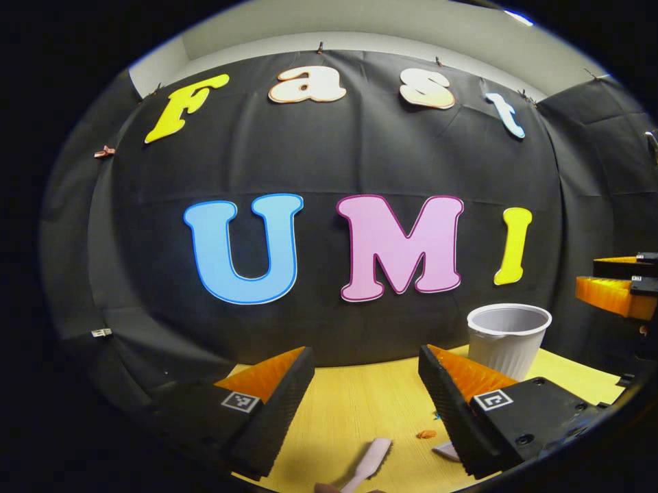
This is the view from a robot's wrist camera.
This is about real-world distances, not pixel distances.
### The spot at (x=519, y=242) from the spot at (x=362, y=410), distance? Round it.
76 cm

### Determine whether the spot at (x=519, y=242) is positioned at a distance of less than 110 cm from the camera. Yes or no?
yes

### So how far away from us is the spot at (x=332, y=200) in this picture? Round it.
53 cm

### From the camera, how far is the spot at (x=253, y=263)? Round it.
53 cm

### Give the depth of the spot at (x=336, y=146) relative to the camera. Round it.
52 cm

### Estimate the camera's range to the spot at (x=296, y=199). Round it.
51 cm

